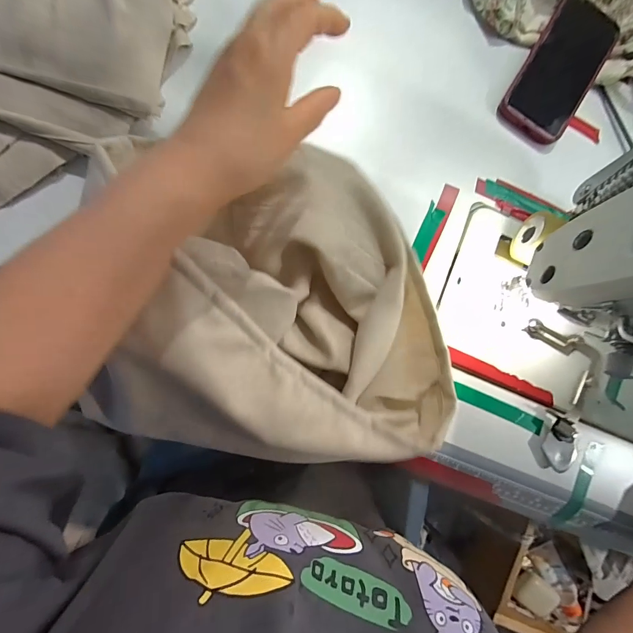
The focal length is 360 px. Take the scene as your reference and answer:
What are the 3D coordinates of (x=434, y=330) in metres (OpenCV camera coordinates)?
(0.114, 0.014, 0.350)

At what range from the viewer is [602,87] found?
1.453 ft

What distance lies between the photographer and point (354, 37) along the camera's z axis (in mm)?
437

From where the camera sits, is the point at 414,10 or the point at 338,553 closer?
the point at 338,553

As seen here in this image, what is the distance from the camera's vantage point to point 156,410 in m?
0.311

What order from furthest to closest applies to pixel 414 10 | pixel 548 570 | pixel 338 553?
pixel 548 570 → pixel 414 10 → pixel 338 553

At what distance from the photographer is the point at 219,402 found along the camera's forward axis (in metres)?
0.278

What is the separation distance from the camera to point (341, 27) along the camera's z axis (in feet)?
0.796

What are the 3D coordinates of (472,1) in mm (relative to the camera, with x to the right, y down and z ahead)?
(174, -351, 430)

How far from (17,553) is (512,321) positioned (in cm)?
43.7

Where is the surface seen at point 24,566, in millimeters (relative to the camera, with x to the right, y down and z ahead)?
(-135, 115, 159)

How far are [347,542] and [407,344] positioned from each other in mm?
198

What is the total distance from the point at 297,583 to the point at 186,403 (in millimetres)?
163

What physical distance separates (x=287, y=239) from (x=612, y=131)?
422 mm

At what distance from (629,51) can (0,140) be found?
64.5cm

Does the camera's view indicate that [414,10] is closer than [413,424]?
No

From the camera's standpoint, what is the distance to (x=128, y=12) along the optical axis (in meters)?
0.338

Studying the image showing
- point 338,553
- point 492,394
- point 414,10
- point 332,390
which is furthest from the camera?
point 414,10

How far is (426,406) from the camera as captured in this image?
345mm

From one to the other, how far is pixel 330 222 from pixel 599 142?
36.5 cm

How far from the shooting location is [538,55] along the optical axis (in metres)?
0.425

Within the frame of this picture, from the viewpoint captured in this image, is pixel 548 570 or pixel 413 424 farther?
pixel 548 570

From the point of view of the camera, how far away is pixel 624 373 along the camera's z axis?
10.51 inches
